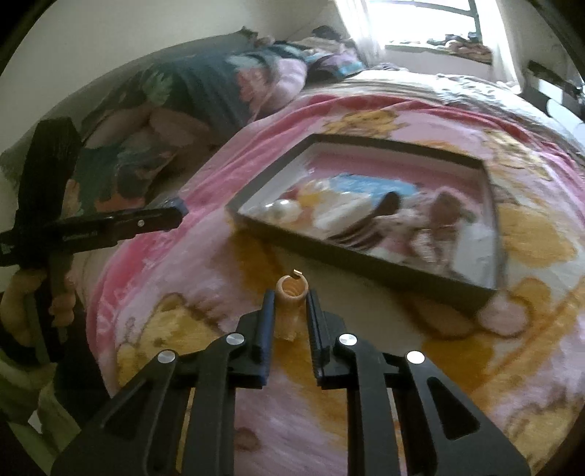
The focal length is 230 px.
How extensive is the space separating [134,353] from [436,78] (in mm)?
1669

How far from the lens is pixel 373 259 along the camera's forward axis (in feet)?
0.555

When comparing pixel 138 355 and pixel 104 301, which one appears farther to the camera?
pixel 104 301

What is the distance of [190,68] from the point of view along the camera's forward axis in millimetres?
378

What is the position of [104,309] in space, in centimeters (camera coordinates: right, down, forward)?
(-27.7, 10.3, 23.6)

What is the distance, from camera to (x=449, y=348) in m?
0.129

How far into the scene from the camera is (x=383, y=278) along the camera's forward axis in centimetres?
18.1

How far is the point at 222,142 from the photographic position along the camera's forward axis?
0.494m

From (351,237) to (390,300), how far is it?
74mm

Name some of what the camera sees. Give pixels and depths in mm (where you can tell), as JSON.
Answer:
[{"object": "tray", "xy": [329, 249], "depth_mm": 195}, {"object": "dark floral duvet", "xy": [190, 95], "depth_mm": 397}, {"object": "peach ribbed spiral hair tie", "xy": [291, 306]}]

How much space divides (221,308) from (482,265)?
255 mm

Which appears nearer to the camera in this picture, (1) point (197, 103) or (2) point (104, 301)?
(2) point (104, 301)

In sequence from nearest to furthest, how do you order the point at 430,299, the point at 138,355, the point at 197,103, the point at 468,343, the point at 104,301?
the point at 468,343 < the point at 430,299 < the point at 138,355 < the point at 104,301 < the point at 197,103

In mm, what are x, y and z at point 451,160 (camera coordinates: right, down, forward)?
(239, -118, 253)

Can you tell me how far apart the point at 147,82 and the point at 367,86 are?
87.9cm

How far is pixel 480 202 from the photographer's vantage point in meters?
0.213

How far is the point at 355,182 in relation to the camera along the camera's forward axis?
29.8 centimetres

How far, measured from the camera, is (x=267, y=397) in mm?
137
